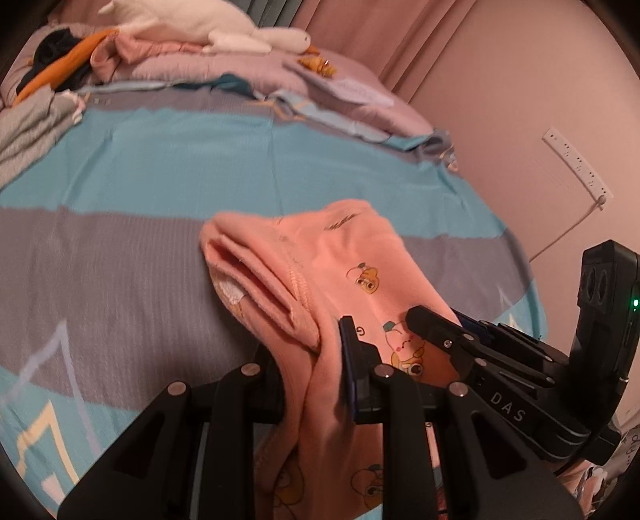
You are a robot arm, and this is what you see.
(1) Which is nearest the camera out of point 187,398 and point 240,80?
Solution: Point 187,398, by the look of it.
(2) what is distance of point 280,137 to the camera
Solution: About 337 mm.
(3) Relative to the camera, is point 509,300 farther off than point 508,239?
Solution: no
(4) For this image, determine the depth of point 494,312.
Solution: About 310 mm.
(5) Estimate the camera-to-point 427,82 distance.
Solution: I'd say 1143 mm.
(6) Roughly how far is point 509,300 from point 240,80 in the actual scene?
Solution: Somewhere around 670 mm.
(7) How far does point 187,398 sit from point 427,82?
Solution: roughly 1755 mm
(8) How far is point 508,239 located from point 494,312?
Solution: They're about 326 mm apart.
